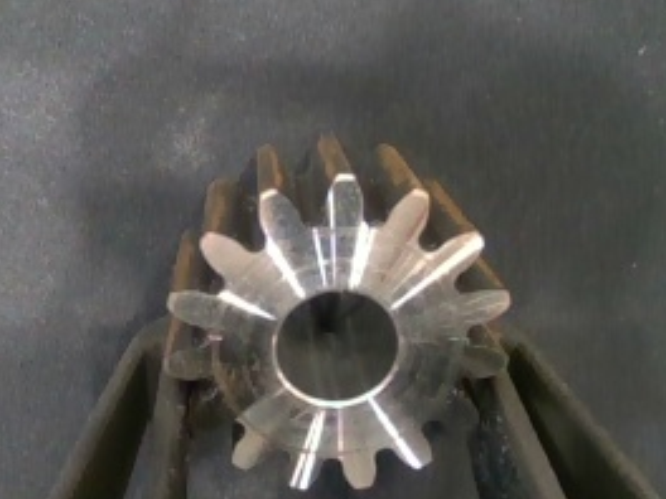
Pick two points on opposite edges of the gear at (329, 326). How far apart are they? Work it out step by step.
Actual size ~ 3.4 cm
Edge pixels: (208, 263), (452, 390)
Apparent size = sqrt((452 - 208)**2 + (390 - 263)**2) = 275 px
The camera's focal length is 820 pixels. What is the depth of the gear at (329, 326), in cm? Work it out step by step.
Depth = focal length * actual size / apparent size = 820 * 3.4 / 275 = 10.1 cm
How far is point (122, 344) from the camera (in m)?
0.130
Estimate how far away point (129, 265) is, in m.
0.124
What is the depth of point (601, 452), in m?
0.090
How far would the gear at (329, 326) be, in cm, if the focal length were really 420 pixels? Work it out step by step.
Depth = focal length * actual size / apparent size = 420 * 3.4 / 275 = 5.2 cm
